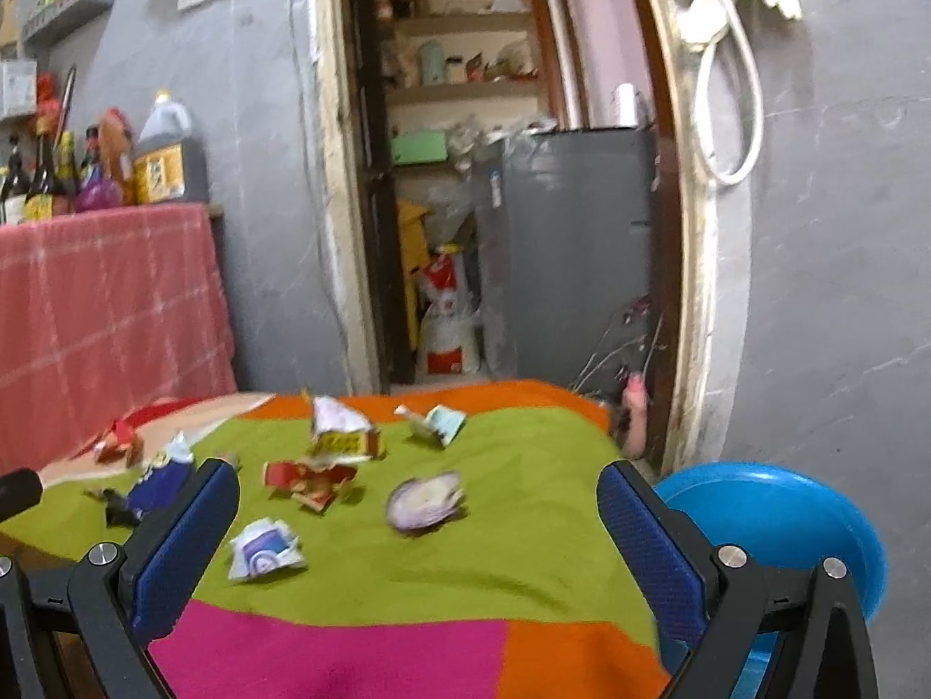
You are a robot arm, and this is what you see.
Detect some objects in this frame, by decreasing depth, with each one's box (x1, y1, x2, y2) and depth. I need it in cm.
green plastic box: [391, 130, 448, 165]; 172.7 cm
gray refrigerator: [470, 129, 656, 398]; 106.3 cm
large plastic jug: [133, 91, 209, 204]; 63.1 cm
dark glass bottle: [58, 131, 79, 204]; 62.3 cm
crumpled snack wrapper: [395, 404, 466, 449]; 34.2 cm
crumpled snack wrapper: [308, 396, 384, 467]; 31.3 cm
crumpled snack wrapper: [127, 432, 194, 519]; 28.3 cm
crumpled snack wrapper: [262, 461, 356, 514]; 28.2 cm
crumpled snack wrapper: [228, 518, 307, 581]; 20.3 cm

